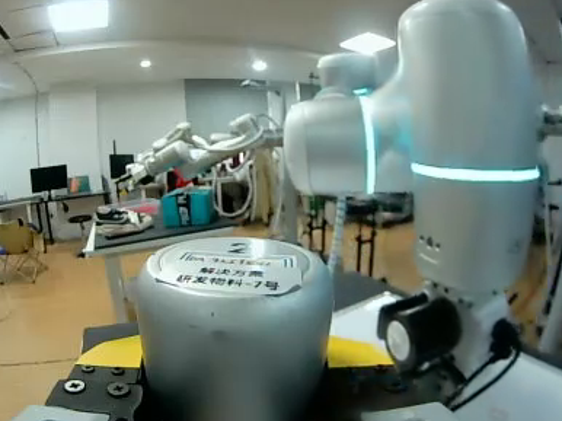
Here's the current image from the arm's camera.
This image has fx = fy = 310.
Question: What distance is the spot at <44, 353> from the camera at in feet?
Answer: 4.5

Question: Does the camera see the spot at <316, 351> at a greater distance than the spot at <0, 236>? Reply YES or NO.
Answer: NO.

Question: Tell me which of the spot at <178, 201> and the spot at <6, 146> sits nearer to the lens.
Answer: spot at <178, 201>

